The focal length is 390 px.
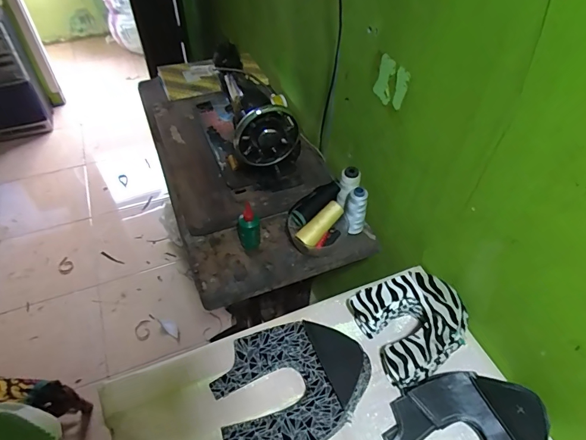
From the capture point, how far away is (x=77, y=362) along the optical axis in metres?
1.391

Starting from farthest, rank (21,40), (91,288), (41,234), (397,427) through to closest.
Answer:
(21,40)
(41,234)
(91,288)
(397,427)

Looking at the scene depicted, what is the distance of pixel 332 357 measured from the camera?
2.016 feet

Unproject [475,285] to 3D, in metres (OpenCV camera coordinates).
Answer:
(0.305, 0.110, 0.663)

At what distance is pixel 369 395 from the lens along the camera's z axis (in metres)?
0.632

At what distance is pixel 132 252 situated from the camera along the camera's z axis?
172.7 cm

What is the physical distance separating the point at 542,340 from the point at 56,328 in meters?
1.551

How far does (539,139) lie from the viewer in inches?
18.59

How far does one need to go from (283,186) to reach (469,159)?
0.433 metres

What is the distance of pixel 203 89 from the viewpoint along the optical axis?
3.881ft

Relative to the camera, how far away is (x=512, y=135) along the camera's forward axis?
0.507 meters

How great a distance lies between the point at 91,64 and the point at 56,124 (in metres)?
0.521

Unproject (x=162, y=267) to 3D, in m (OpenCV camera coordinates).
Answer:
(-0.554, 0.199, 1.671)

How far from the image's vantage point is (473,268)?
65.6 cm

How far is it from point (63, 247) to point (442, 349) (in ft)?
5.387

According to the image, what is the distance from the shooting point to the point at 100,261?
1.664 metres

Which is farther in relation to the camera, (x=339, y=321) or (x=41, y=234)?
(x=41, y=234)

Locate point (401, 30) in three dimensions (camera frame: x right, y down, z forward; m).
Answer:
(0.180, -0.315, 0.658)

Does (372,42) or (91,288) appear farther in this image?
(91,288)

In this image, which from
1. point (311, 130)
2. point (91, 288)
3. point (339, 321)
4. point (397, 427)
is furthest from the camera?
point (91, 288)

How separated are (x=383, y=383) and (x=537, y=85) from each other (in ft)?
1.585

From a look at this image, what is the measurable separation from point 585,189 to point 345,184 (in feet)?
1.458

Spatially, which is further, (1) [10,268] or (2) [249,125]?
(1) [10,268]
